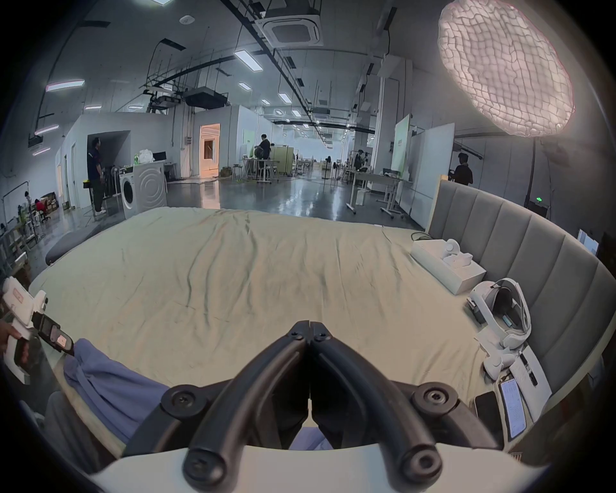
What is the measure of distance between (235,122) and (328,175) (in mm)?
4125

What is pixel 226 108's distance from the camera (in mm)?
5338

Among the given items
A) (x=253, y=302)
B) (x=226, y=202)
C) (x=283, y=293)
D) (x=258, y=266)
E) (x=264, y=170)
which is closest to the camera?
(x=253, y=302)

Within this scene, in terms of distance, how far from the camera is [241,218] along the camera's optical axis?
0.92 m

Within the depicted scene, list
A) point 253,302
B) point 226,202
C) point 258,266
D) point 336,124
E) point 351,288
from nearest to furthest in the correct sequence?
point 253,302 → point 351,288 → point 258,266 → point 226,202 → point 336,124

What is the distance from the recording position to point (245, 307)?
38.5cm

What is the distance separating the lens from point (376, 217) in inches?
120.38

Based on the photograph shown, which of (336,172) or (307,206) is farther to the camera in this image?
(336,172)

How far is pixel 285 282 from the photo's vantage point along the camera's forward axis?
0.48 meters

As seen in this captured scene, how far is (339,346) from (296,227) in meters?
0.81

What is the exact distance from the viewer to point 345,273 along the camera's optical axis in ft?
1.81

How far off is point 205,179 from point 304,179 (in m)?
3.61

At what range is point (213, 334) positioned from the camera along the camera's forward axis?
30.6cm

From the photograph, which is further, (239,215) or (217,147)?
(217,147)

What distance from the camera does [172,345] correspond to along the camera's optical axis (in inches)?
10.11

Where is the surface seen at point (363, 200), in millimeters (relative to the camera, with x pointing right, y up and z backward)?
(1165, 972, -3676)

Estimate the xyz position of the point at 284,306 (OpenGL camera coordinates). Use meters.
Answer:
(-0.054, -0.137, -0.407)

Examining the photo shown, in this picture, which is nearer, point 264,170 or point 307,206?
point 307,206

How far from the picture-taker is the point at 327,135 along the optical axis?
6.14m

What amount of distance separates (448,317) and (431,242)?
40.8 centimetres

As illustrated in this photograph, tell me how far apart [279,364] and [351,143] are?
7.39 m

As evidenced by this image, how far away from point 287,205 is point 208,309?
3.01 metres

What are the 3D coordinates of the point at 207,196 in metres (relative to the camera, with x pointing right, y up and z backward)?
(-2.281, 1.144, -3.644)
